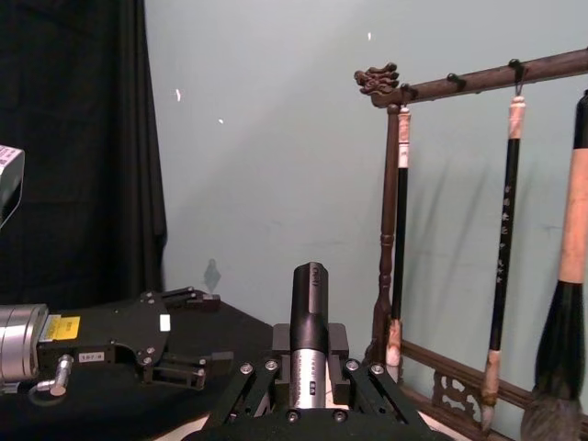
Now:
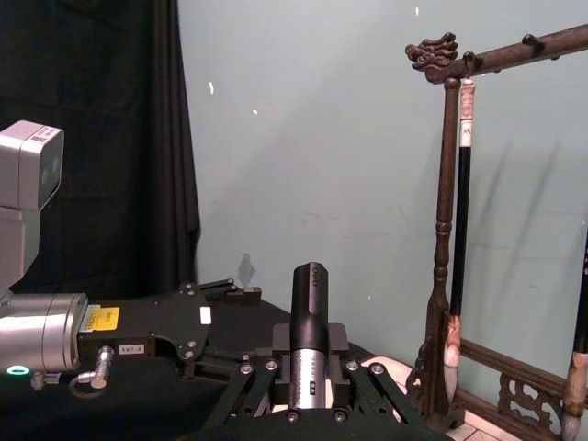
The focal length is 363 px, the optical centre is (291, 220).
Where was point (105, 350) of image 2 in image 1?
[65, 358]
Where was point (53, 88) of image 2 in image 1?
[13, 91]
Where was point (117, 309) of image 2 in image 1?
[77, 318]
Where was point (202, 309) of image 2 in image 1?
[162, 316]
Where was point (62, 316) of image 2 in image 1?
[22, 327]
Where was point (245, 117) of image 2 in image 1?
[211, 125]
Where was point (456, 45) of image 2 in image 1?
[397, 75]
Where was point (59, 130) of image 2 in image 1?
[19, 151]
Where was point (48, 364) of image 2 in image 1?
[6, 373]
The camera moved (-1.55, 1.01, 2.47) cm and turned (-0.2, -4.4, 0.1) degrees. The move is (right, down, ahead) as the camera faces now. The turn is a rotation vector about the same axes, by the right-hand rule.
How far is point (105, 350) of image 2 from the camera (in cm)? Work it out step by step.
Match in image 1: (65, 358)
Lens distortion: small
With the camera's turn undone = (65, 358) rotated by (0.2, 4.4, -0.1) degrees = (102, 351)
Shift in x = 102 − 105 = -3 px, too small to triangulate
Depth by eye ≈ 26.7 cm
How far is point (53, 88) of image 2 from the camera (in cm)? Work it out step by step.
Match in image 1: (13, 91)
Lens distortion: small
With the camera's turn undone = (13, 91) rotated by (0.2, 4.4, -0.1) degrees = (54, 97)
Shift in y = 97 − 88 = 9 px, too small to triangulate
Depth by eye ≈ 74.5 cm
